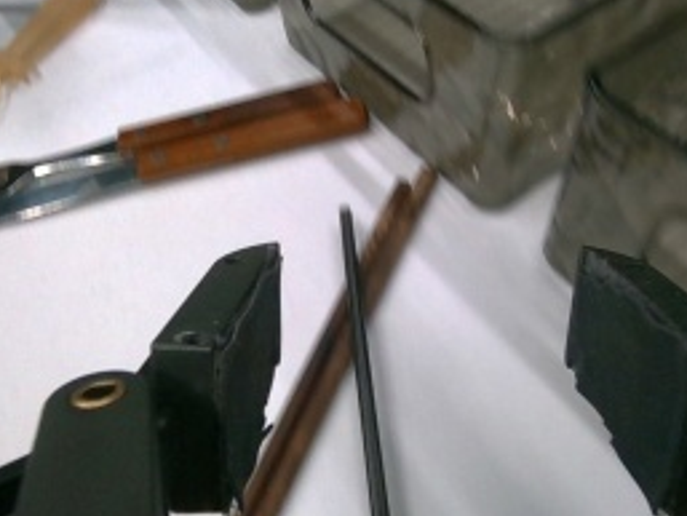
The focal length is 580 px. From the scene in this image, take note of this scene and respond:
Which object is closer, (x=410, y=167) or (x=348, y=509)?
(x=348, y=509)

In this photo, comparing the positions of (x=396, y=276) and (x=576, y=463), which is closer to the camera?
(x=576, y=463)

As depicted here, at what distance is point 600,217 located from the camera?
6.28 inches

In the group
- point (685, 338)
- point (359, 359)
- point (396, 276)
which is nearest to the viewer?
point (685, 338)

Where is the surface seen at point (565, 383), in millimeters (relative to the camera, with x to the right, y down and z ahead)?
(68, 38, 176)

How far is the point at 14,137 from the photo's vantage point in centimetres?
27.8

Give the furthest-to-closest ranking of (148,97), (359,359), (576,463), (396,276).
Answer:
1. (148,97)
2. (396,276)
3. (359,359)
4. (576,463)

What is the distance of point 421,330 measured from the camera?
0.192 meters

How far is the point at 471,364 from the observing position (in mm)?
183

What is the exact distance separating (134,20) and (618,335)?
0.318 metres

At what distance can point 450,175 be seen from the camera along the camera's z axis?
219mm

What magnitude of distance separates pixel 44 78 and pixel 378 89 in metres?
0.184

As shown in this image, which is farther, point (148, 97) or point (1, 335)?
point (148, 97)

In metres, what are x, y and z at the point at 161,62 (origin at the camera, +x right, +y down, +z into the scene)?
(-0.092, -0.099, 0.296)

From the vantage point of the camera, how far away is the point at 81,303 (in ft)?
0.713

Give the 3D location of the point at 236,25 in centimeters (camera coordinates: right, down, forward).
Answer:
(-5.6, -12.3, 30.5)

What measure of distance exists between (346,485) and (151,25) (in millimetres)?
264

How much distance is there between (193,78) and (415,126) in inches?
4.93

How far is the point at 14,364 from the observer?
20.6 centimetres

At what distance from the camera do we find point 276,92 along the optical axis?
254 millimetres

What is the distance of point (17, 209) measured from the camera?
24.3cm

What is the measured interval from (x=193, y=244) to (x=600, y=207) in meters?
0.145

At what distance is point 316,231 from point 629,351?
0.490 ft
